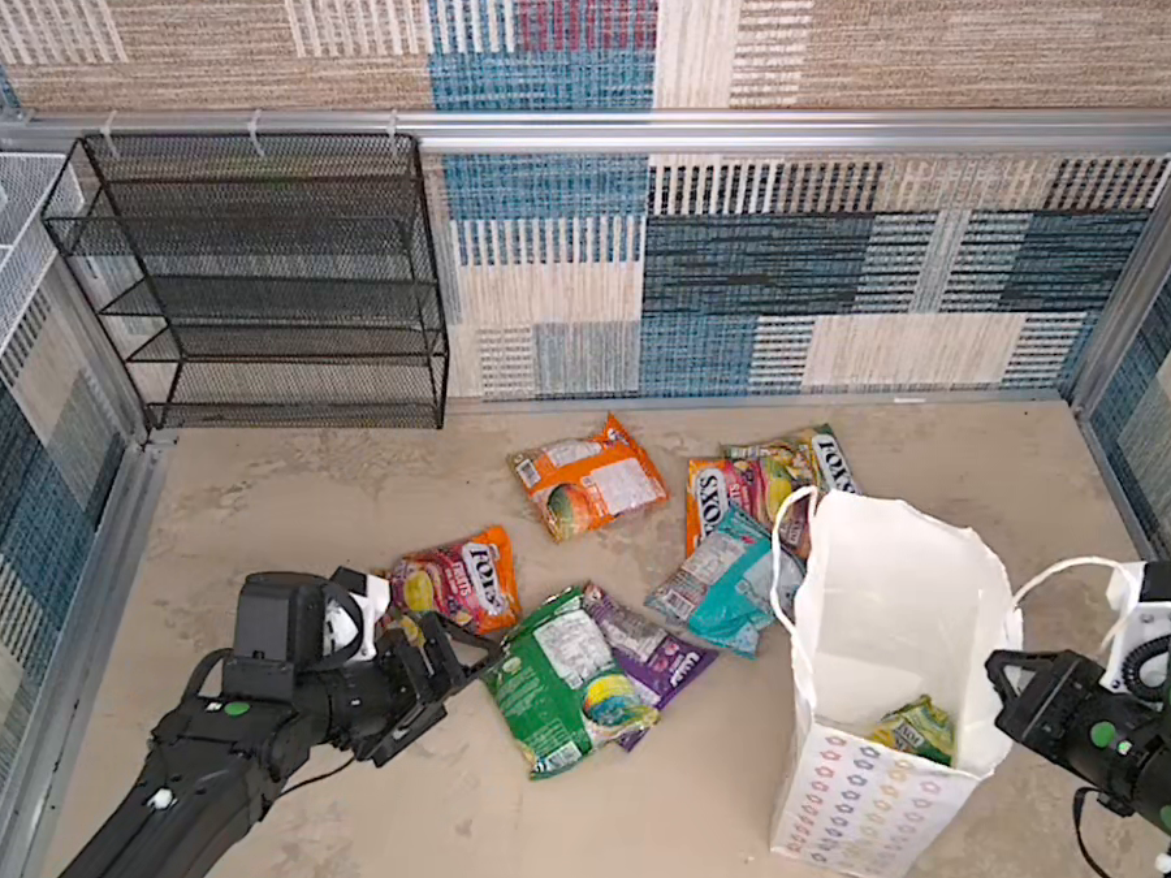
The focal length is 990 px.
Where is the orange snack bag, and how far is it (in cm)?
(584, 484), 111.7 cm
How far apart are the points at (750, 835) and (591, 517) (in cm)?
38.2
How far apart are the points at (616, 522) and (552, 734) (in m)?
0.286
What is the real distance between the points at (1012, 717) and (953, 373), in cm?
75.7
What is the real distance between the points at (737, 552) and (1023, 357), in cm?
51.5
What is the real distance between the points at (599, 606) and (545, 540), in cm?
12.2
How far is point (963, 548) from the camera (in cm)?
77.4
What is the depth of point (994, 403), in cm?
128.1
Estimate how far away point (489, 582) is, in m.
1.042
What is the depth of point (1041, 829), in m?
0.896
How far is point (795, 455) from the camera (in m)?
1.124
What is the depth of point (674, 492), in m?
1.137
